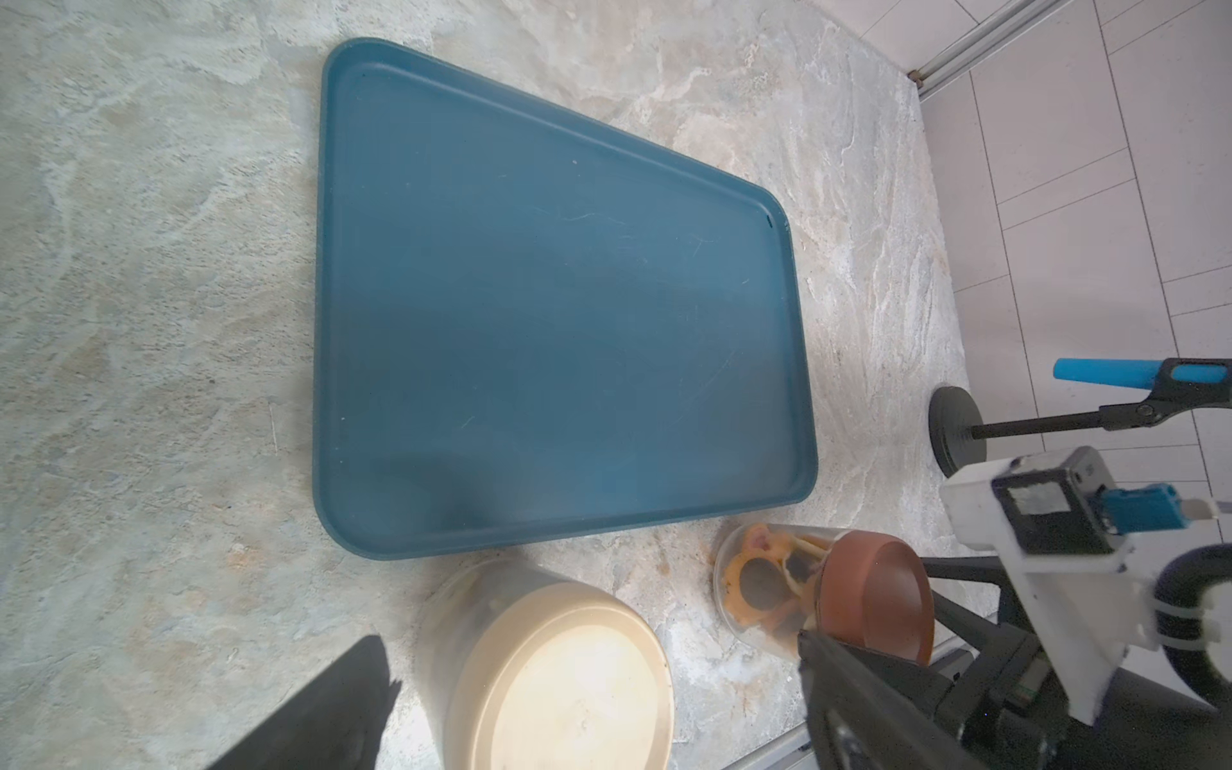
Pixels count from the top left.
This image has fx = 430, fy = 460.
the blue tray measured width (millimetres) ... 268
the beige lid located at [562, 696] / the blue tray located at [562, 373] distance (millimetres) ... 170
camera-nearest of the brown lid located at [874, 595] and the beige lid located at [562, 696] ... beige lid
